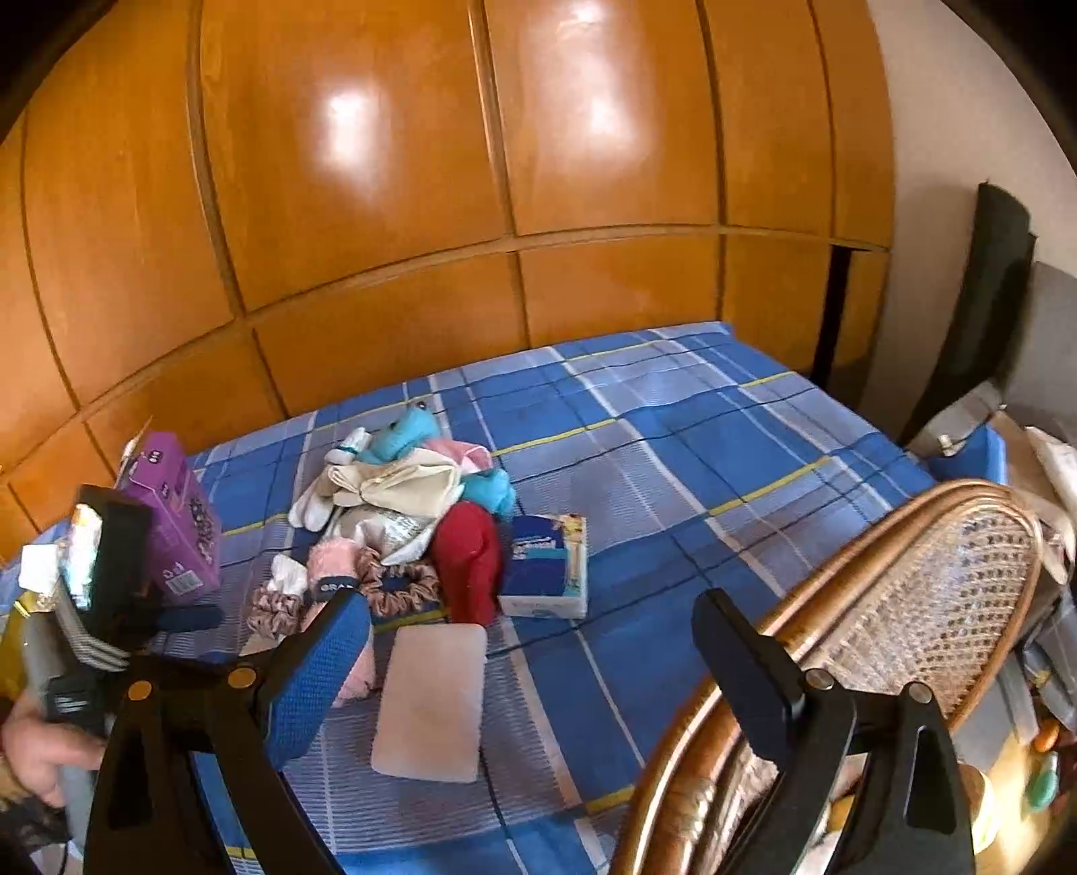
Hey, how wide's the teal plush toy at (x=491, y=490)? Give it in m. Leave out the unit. 0.042
